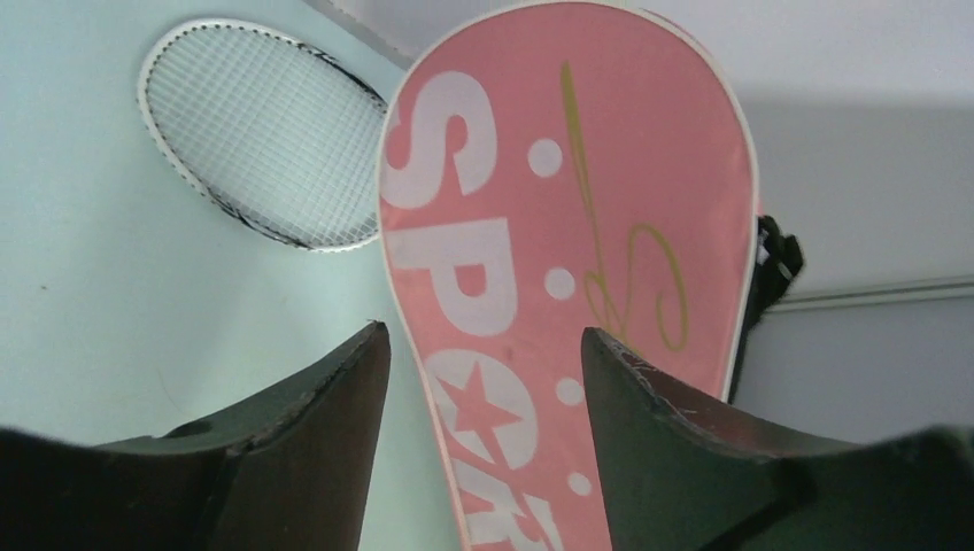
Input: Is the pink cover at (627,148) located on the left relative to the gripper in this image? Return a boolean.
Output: false
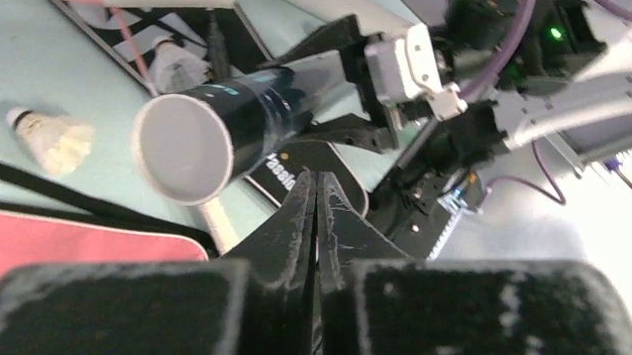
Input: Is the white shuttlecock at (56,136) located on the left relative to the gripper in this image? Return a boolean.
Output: true
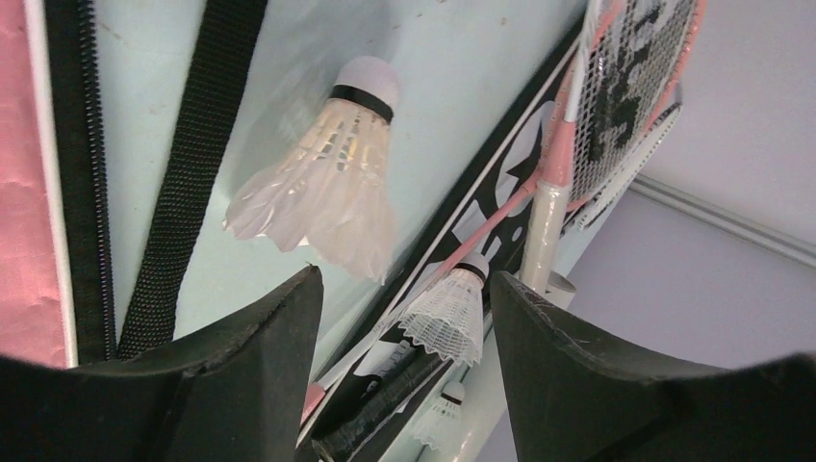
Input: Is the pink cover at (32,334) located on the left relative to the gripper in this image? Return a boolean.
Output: true
